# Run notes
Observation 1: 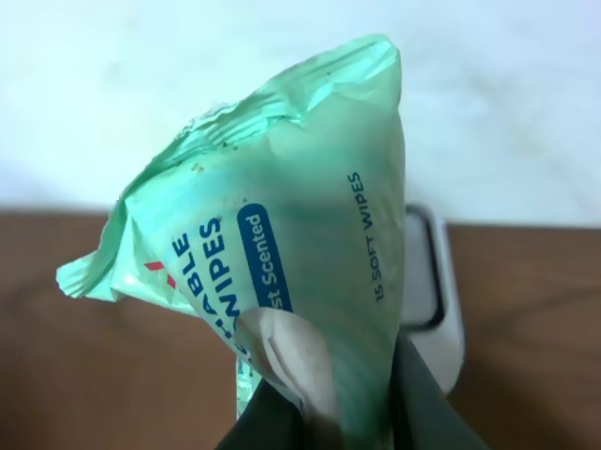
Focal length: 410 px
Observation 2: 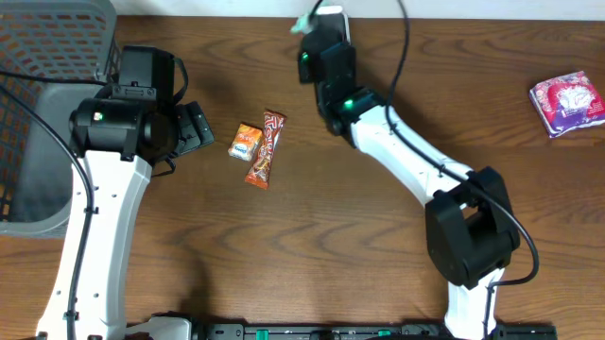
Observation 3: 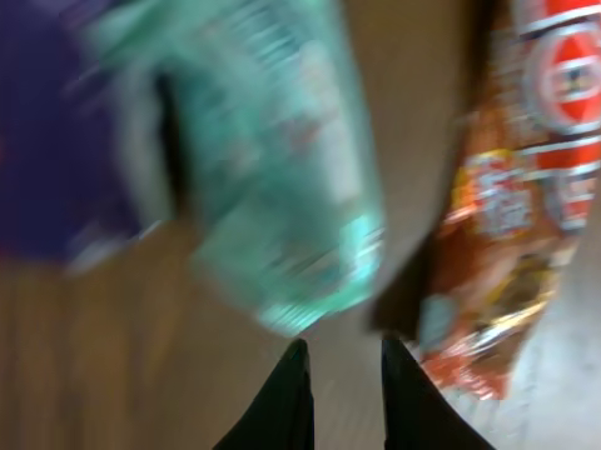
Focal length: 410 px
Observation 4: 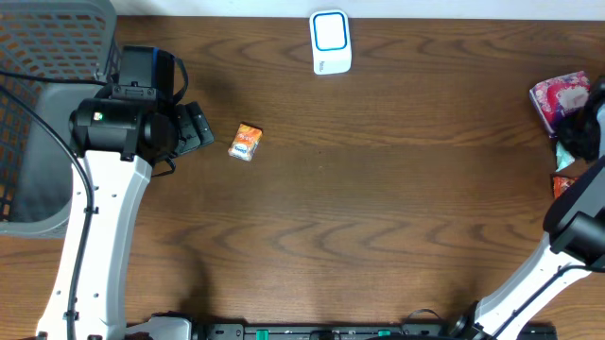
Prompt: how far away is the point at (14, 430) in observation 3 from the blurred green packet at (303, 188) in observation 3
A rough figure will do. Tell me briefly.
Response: That's roughly 15 cm.

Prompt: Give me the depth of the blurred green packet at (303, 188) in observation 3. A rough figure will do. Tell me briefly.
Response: Roughly 11 cm.

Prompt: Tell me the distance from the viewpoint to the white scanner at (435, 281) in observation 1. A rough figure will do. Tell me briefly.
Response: Its depth is about 25 cm.

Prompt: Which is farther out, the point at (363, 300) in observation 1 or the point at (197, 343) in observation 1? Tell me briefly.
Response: Looks like the point at (197, 343) in observation 1.

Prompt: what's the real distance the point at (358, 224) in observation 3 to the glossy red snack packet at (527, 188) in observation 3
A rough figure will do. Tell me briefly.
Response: They're about 7 cm apart.

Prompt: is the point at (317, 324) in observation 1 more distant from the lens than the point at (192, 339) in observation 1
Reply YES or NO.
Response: NO

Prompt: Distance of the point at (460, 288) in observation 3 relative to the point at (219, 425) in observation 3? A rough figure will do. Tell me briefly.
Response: Close to 11 cm.

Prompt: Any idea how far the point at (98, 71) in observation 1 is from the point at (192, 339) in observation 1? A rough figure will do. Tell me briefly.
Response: Approximately 20 cm.

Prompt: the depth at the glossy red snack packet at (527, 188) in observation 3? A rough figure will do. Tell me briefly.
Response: Depth: 13 cm.

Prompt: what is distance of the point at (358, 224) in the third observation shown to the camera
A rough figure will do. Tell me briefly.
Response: About 11 cm from the camera.

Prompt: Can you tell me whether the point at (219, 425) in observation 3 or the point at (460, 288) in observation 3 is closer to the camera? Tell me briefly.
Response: Should be the point at (460, 288) in observation 3.

